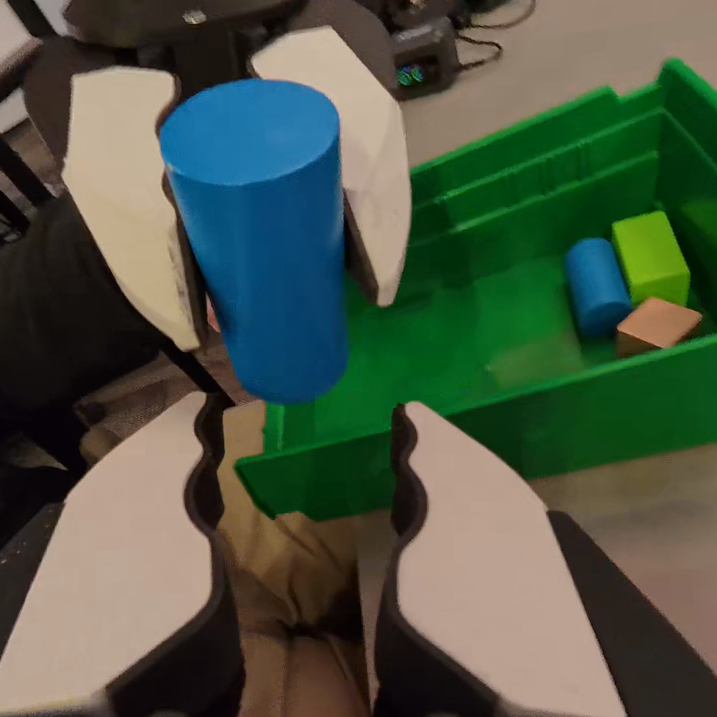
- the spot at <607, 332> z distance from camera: 37cm
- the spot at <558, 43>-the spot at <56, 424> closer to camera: The spot at <56, 424>
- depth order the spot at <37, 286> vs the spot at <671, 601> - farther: The spot at <37, 286>
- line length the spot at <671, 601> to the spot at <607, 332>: 17cm
